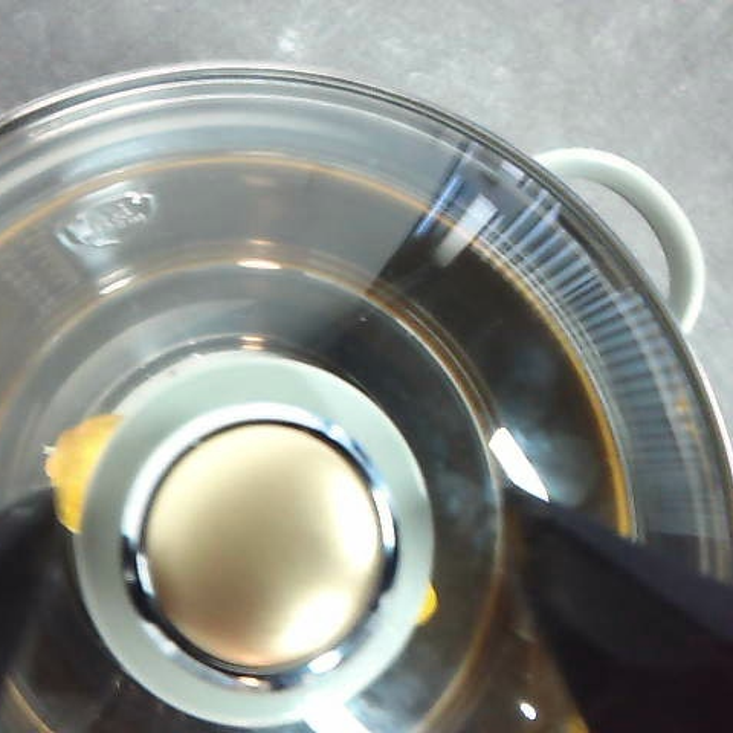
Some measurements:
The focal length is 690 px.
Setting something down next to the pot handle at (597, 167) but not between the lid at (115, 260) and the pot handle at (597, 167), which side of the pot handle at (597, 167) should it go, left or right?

right

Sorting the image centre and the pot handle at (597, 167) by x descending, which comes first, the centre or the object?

the object

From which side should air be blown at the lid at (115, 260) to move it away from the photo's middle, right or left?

right

